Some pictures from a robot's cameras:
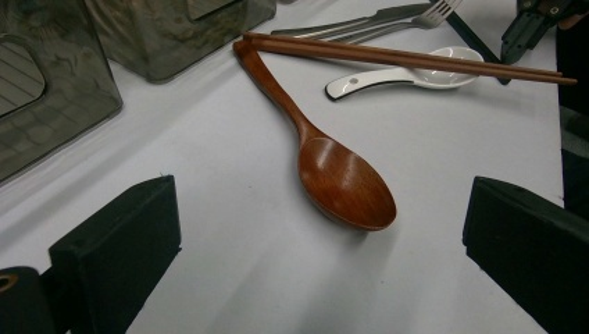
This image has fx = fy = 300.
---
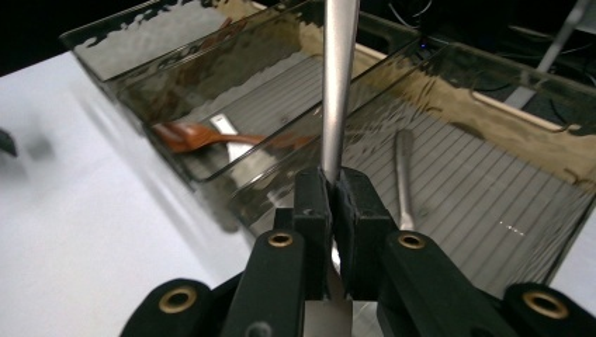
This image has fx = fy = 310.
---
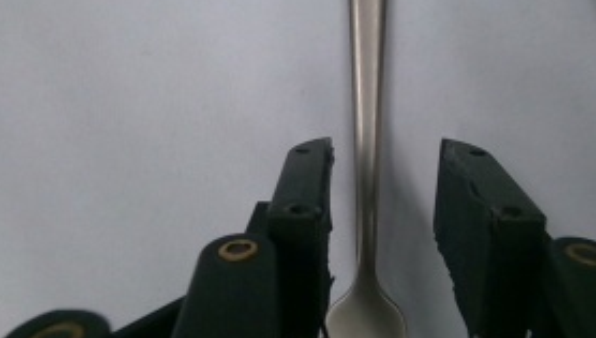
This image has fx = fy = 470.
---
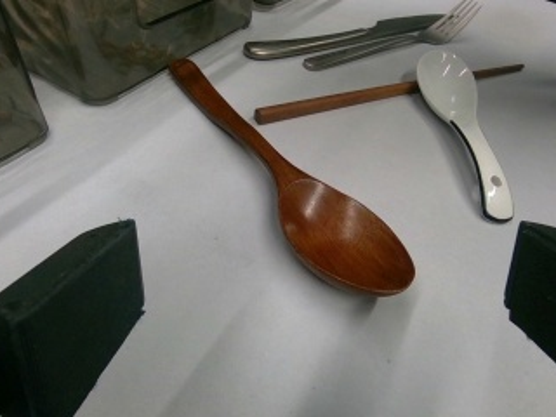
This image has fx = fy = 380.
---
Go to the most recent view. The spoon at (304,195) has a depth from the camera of 0.163 metres.
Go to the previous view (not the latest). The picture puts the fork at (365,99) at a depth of 0.122 metres.
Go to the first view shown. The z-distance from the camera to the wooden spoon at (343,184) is 0.156 metres.
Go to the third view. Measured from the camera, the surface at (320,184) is 0.081 metres away.
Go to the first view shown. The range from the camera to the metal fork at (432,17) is 0.321 metres.
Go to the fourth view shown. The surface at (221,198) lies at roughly 0.173 metres from the camera.
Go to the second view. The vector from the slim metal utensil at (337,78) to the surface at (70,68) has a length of 0.547 metres.
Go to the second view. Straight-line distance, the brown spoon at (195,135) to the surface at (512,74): 0.300 metres.
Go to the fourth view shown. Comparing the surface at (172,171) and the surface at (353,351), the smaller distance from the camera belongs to the surface at (353,351).
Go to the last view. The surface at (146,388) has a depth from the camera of 0.119 metres.
